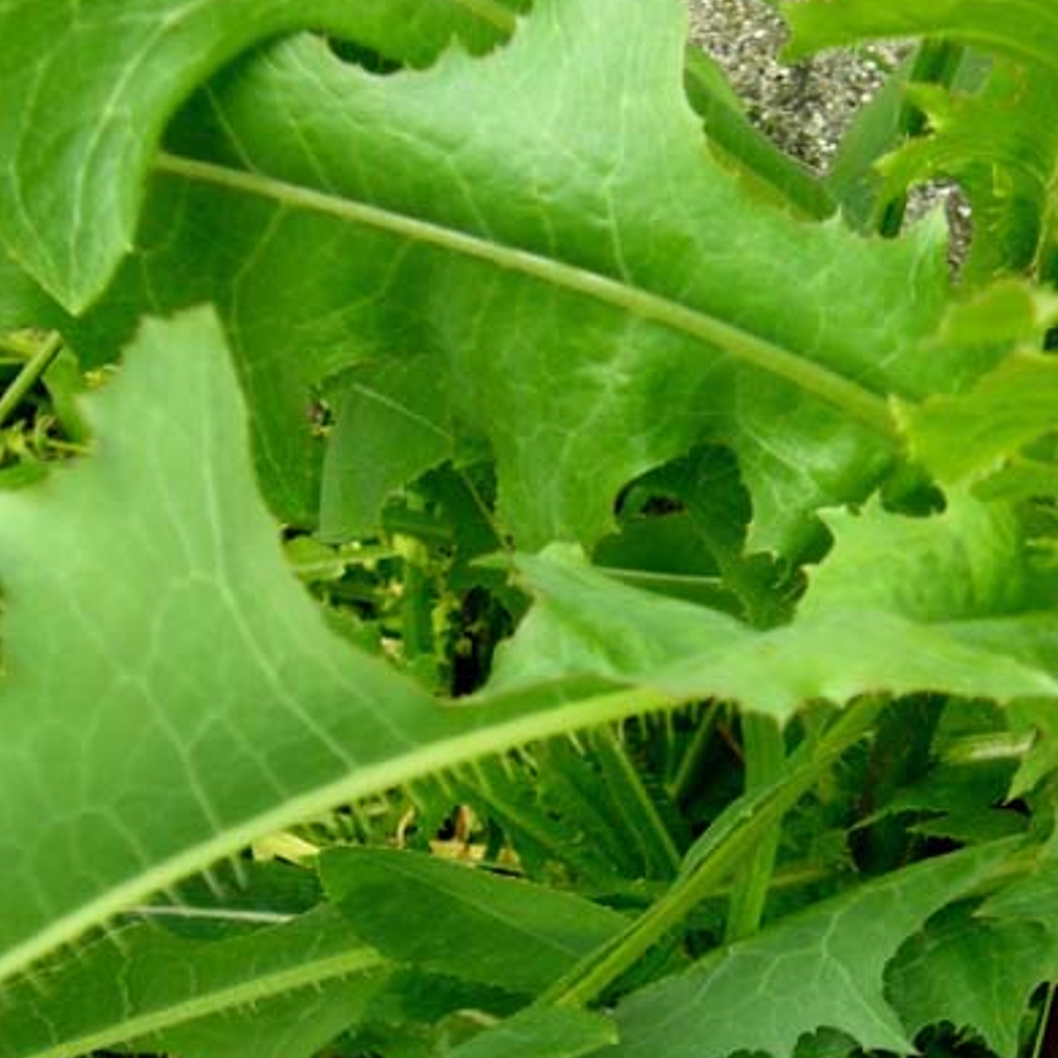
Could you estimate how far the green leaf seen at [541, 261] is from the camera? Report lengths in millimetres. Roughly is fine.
405 millimeters.
